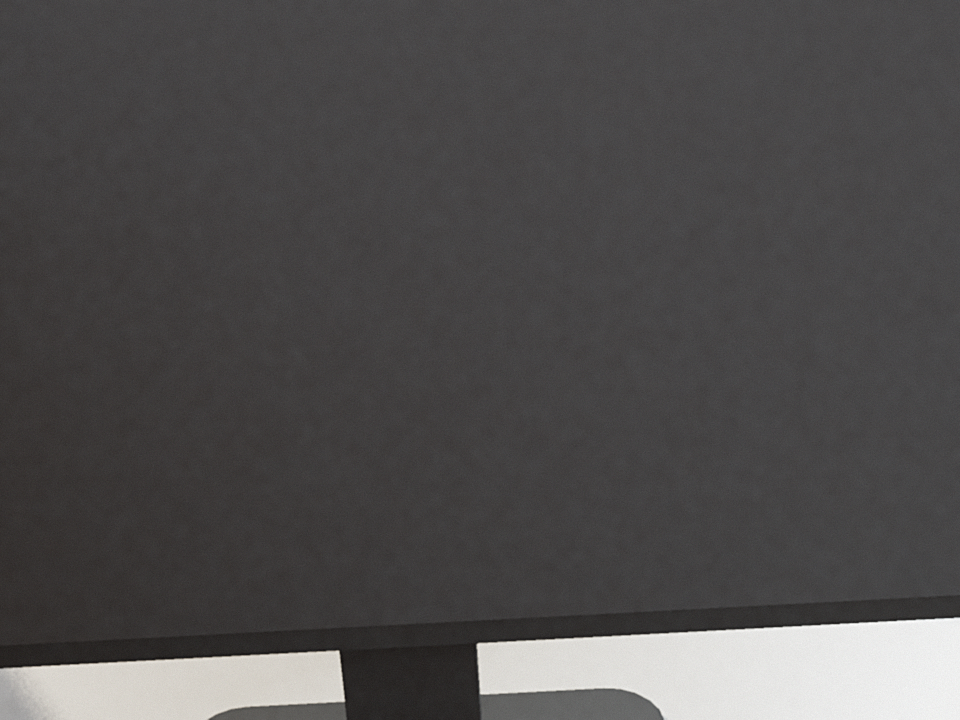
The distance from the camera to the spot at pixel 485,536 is 0.565 m.
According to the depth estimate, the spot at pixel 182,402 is 0.540 m from the camera.
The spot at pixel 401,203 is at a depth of 0.509 m.
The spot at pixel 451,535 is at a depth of 0.565 m.
